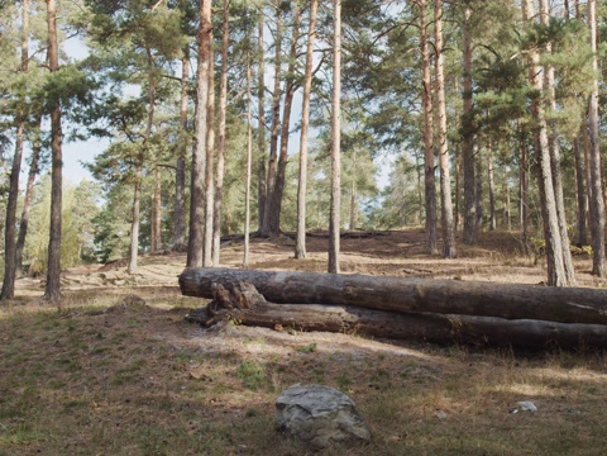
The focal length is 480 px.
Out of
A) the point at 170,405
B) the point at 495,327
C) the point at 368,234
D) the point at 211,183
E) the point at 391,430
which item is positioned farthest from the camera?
the point at 368,234

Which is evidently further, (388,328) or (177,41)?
(177,41)

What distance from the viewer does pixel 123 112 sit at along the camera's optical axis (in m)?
18.2

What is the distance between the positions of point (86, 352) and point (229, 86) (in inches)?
792

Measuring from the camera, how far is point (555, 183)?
15.3m

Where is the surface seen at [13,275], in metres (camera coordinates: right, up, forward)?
(-10.57, -1.74, 18.59)

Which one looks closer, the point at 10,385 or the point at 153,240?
the point at 10,385

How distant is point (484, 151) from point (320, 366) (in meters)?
25.4

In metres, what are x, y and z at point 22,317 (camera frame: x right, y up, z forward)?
(-6.32, -2.01, 11.44)

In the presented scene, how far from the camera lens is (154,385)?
6878 mm

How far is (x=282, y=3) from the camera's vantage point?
20114 mm

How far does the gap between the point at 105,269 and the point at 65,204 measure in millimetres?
14901

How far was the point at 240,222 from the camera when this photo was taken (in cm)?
4306

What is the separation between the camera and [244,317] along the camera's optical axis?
8.86 metres

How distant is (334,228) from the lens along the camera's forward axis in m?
15.0

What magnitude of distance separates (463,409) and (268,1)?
21.7 m

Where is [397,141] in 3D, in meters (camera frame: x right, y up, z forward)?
(5.51, 5.06, 27.74)

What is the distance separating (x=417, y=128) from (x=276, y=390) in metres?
23.9

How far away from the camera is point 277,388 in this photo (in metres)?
6.72

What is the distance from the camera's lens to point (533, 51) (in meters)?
12.0

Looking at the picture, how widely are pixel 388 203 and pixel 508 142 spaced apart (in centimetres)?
4930

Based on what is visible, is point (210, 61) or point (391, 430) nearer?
point (391, 430)

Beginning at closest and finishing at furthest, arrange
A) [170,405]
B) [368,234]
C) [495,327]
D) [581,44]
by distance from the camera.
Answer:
[170,405] → [495,327] → [581,44] → [368,234]
